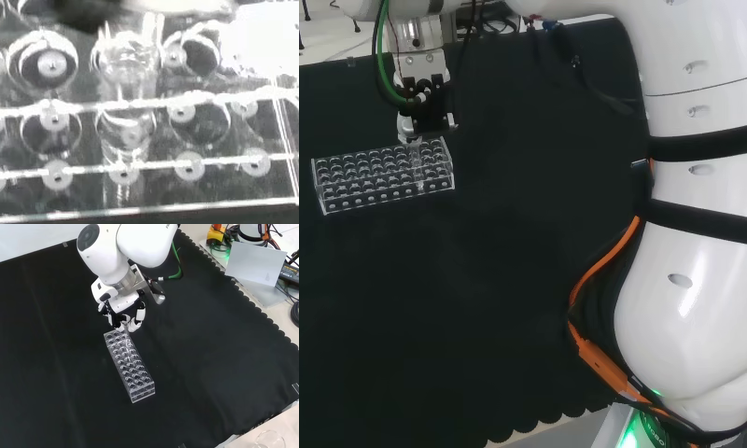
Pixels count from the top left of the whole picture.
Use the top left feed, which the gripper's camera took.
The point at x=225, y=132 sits 0.276 m from the camera.
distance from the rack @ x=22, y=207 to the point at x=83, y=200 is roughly 0.023 m
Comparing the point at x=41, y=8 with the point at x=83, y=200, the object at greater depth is the point at x=41, y=8.
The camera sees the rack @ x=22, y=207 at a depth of 0.253 m.
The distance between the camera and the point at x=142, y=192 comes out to 0.260 m.
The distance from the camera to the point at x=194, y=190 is 0.262 m.
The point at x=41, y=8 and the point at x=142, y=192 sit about 0.097 m from each other.
